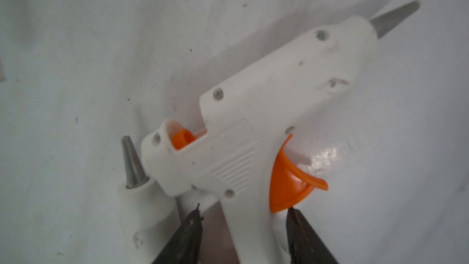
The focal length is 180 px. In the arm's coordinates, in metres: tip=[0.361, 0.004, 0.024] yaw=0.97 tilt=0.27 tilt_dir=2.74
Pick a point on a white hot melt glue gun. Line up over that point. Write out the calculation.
White hot melt glue gun: at (272, 102)
Spot straight below the gripper: (246, 219)
Error right in the picture ≈ 0.011 m
Error up in the picture ≈ 0.061 m
Picture right, in the arm's axes = (cos(yaw), sin(yaw)) = (cos(0.97), sin(0.97)) = (0.565, 0.825)
Picture up, in the arm's axes = (-sin(yaw), cos(yaw)) = (-0.825, 0.565)
Move = error right × picture right + error up × picture up = 0.011 × (0.565, 0.825) + 0.061 × (-0.825, 0.565) = (-0.044, 0.044) m
Goal = tip + move = (0.361, 0.004) + (-0.044, 0.044) = (0.317, 0.048) m
Distance to move = √((-0.044)² + 0.044²) = 0.062 m
Already lined up (within 0.02 m)? 0.062 ≥ 0.02, so no
